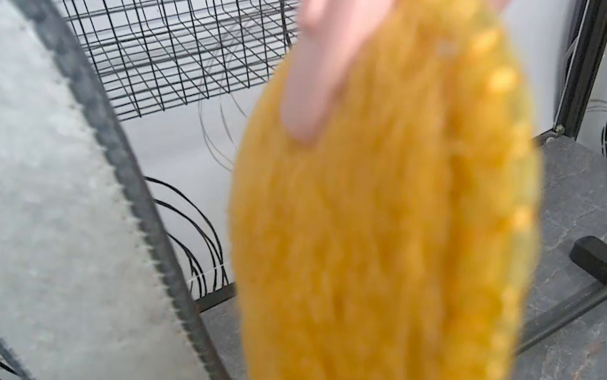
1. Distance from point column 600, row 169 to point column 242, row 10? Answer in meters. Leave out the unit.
0.547
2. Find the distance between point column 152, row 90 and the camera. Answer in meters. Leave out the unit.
0.447
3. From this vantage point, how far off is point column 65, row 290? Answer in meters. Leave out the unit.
0.083
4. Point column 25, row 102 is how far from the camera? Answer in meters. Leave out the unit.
0.075
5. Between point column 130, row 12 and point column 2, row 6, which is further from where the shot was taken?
point column 130, row 12
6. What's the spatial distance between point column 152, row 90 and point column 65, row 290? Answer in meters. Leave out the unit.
0.392
